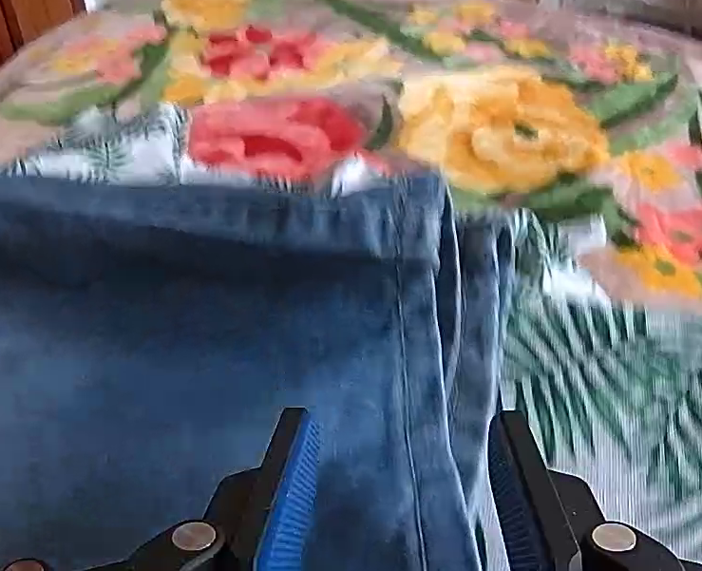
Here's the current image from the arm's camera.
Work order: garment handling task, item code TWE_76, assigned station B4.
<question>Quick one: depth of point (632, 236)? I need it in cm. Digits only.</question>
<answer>61.8</answer>
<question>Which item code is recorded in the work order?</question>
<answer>The item code recorded in the work order is TWE_76.</answer>
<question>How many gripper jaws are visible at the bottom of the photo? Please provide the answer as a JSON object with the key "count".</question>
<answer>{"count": 2}</answer>
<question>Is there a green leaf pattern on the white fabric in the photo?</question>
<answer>Yes, the white fabric bears a pattern of green leaves.</answer>
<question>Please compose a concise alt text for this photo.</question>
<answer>A robotic gripper is positioned over a piece of blue denim lying on brightly patterned fabric.</answer>
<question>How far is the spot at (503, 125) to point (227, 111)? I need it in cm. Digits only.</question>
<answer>38.2</answer>
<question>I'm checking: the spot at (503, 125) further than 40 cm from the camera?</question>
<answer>yes</answer>
